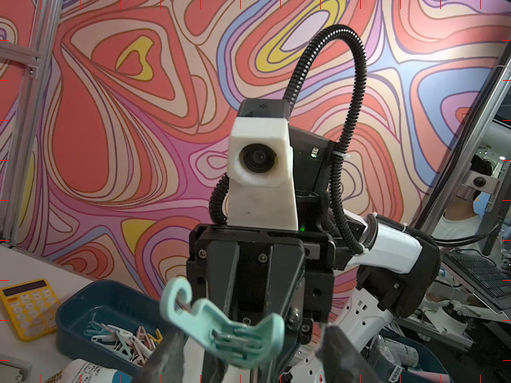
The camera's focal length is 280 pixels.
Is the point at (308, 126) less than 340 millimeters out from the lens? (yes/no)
No

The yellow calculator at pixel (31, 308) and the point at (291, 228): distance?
Approximately 646 millimeters

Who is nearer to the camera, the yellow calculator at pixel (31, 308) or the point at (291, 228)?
The point at (291, 228)

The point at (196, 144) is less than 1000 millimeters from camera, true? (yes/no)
Yes

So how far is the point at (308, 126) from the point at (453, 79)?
Approximately 346 millimeters

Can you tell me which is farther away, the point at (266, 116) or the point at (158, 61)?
The point at (158, 61)

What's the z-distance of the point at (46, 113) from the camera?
Approximately 708 millimeters

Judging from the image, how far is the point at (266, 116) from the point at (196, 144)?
Approximately 557 millimeters

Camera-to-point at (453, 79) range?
Approximately 655 millimeters

